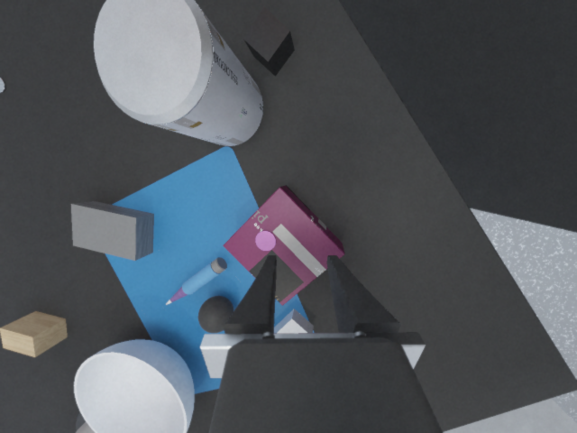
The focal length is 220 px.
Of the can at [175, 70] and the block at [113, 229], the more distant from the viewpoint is the block.
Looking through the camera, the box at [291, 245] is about 20.5 cm away.
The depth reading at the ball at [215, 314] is 23.3 cm.
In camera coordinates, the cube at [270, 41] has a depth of 18.2 cm.
